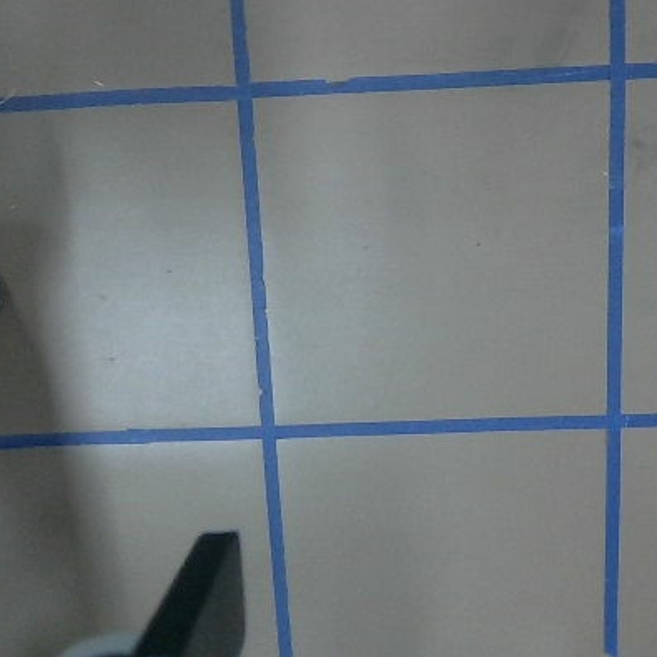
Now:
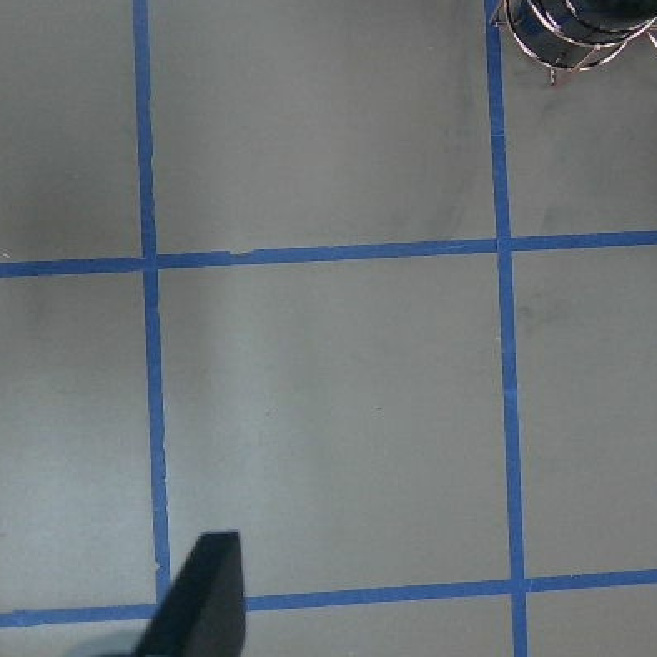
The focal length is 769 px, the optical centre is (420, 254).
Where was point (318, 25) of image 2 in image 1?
out of view
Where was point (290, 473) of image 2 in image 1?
[388, 306]
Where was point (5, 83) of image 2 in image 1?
out of view
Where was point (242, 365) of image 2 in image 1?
[339, 197]
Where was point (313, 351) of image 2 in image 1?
[412, 185]
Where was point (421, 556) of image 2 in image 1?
[518, 390]
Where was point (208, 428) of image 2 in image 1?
[307, 260]
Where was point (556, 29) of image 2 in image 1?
out of view
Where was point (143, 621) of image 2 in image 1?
[249, 441]
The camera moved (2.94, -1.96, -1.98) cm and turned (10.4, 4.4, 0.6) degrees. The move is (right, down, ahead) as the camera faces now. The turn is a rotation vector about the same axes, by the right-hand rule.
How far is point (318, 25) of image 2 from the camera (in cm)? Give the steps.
In image 1: out of view, so can't triangulate
Depth ≈ 53.1 cm
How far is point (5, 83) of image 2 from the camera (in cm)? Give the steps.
In image 1: out of view, so can't triangulate
Depth ≈ 52.2 cm
